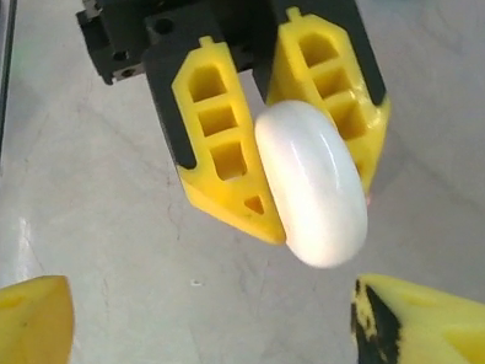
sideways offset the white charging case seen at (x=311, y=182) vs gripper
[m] 0.026 meters to the right
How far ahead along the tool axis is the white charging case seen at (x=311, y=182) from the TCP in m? 0.036 meters
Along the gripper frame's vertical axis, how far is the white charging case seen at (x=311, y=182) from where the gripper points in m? 0.004 meters up
